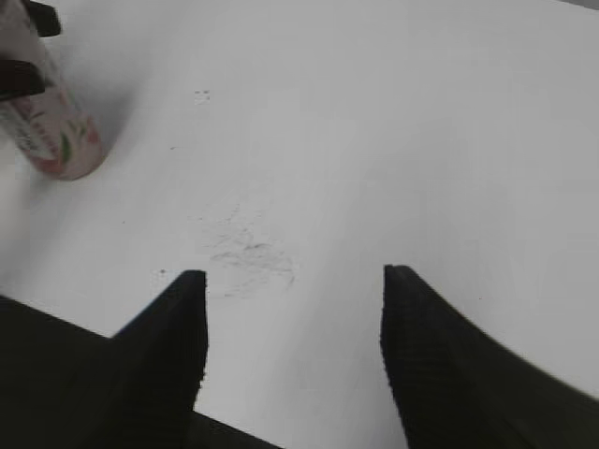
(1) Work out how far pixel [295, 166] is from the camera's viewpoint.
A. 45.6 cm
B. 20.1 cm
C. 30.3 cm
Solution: A. 45.6 cm
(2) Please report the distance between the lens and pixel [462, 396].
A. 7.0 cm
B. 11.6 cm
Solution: A. 7.0 cm
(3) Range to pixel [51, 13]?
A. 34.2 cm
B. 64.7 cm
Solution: A. 34.2 cm
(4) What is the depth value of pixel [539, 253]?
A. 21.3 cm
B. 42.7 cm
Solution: B. 42.7 cm
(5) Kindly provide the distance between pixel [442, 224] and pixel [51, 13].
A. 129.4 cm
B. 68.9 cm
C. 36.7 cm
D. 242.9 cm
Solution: C. 36.7 cm
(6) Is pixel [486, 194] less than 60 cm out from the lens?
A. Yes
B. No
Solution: A. Yes
